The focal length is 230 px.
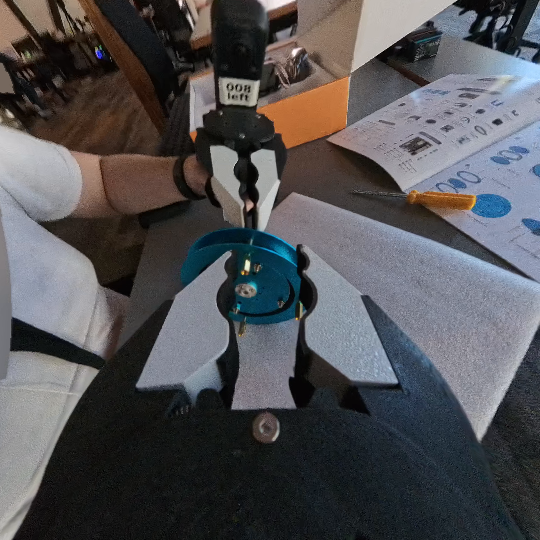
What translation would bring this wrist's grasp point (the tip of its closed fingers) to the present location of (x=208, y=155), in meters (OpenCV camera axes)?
(-0.056, -0.094, 0.059)

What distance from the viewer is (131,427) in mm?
54

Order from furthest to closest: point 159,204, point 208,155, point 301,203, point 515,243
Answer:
point 159,204 > point 301,203 > point 515,243 > point 208,155

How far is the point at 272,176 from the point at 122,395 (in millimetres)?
197

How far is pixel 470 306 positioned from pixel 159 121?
9.501ft

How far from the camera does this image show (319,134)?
442 millimetres

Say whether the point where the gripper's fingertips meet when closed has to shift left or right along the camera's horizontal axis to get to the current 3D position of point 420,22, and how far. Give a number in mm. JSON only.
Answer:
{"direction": "right", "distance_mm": 232}

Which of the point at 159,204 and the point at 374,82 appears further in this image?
the point at 374,82

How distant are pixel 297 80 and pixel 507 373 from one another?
59.2cm

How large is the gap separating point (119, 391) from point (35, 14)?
772.8 cm

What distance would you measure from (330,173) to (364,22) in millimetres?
208

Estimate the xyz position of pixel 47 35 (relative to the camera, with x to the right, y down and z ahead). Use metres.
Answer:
(-4.295, -4.535, 4.383)

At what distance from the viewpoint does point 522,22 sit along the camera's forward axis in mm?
1228

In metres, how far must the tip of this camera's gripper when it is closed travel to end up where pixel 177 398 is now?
0.107

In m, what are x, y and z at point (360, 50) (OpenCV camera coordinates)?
(0.144, -0.347, 0.359)

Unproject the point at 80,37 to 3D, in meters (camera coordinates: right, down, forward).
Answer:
(-3.822, -4.690, 4.571)

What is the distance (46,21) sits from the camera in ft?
14.266

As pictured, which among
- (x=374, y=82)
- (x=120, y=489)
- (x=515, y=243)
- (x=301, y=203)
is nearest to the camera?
(x=120, y=489)

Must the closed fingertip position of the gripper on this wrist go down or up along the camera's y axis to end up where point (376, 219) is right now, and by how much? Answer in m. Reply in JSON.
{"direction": "up", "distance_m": 0.055}

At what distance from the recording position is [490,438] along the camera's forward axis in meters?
0.213

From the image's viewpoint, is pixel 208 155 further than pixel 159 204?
No

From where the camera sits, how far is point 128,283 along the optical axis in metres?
0.503

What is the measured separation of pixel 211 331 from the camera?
0.078 meters

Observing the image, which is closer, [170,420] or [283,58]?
[170,420]

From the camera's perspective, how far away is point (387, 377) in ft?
0.211

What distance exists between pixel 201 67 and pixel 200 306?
3.104 m

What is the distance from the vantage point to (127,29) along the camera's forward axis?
141.7 centimetres
